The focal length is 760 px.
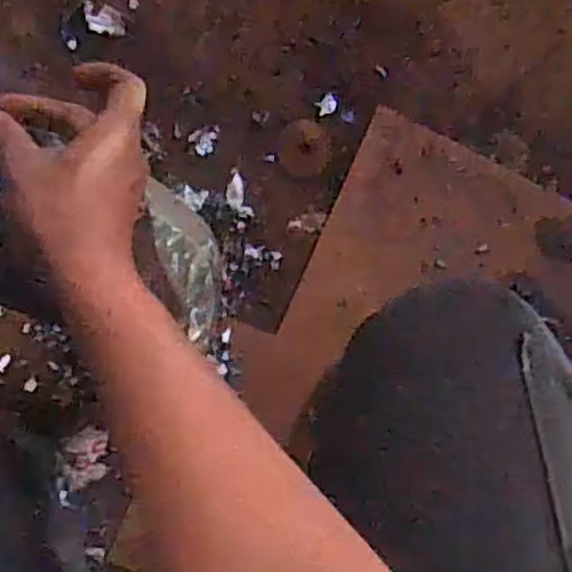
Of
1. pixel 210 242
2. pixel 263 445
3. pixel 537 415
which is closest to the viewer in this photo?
pixel 263 445

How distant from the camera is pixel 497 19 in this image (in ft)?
3.063

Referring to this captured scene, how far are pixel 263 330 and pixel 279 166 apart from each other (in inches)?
7.61

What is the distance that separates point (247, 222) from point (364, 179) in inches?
6.01

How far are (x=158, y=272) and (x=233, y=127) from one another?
252 millimetres

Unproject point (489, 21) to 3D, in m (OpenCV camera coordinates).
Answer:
(0.247, -0.322, 0.929)

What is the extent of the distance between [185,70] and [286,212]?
0.200 m

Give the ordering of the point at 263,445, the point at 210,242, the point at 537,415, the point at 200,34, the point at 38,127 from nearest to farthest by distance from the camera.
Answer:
the point at 263,445, the point at 537,415, the point at 38,127, the point at 210,242, the point at 200,34

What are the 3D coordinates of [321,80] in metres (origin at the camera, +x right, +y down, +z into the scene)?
(0.041, -0.241, 0.890)

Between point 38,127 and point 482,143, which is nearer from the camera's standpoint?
point 38,127

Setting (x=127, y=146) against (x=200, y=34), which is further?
(x=200, y=34)

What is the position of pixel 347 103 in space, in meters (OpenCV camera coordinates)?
(0.072, -0.215, 0.894)

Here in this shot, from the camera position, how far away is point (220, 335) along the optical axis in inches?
34.03

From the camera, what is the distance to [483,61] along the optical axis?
0.921 meters

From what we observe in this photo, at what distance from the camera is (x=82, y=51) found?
2.726 feet

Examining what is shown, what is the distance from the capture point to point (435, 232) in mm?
922

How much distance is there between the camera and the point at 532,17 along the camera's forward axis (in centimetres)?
95.1

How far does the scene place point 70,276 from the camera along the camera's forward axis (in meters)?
0.404

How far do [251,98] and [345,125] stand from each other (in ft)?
0.376

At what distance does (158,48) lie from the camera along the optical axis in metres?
0.855

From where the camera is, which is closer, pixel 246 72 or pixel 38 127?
pixel 38 127

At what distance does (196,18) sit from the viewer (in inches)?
34.13

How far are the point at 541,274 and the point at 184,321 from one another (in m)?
0.453
